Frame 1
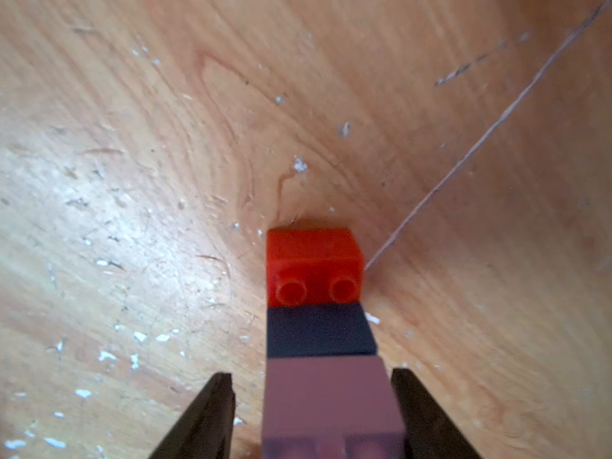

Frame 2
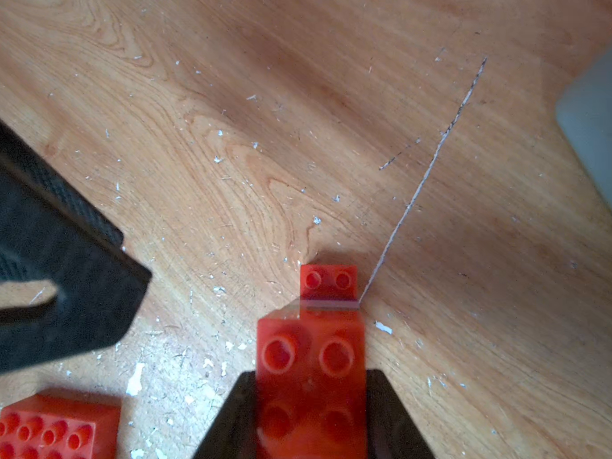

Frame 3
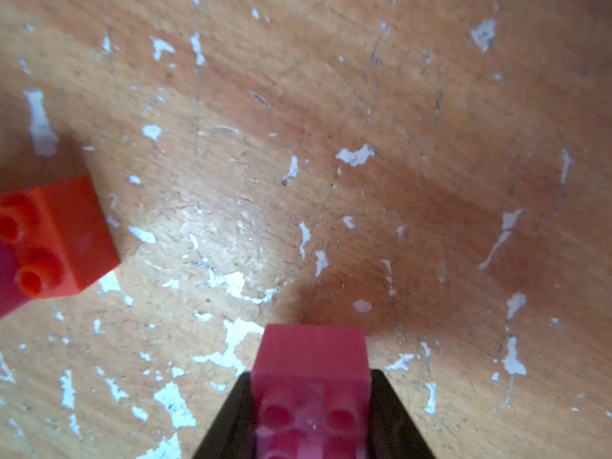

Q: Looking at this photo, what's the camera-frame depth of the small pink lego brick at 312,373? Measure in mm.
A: The camera is 76 mm from the small pink lego brick at 312,373.
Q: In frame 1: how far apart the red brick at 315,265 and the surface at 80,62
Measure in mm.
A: Straight line: 83 mm.
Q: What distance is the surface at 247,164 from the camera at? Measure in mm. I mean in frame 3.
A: Somewhere near 98 mm.
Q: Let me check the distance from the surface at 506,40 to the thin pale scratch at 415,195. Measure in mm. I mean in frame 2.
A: Looks like 111 mm.
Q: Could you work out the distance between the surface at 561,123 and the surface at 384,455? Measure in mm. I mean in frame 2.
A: ~189 mm
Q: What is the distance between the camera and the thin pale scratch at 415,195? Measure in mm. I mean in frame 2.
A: Estimated at 183 mm.
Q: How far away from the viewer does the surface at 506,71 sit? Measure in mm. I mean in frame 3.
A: Close to 83 mm.
